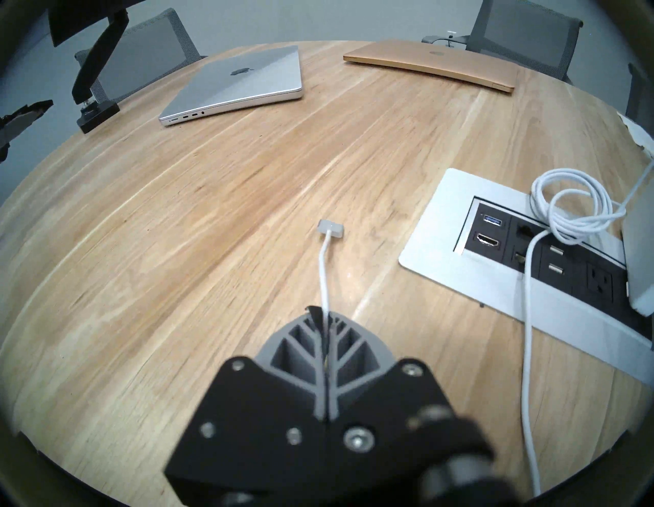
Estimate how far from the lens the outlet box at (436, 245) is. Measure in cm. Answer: About 17.0 centimetres
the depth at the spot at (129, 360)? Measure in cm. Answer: About 13.9 centimetres
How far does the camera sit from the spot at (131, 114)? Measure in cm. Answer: About 43.1 centimetres
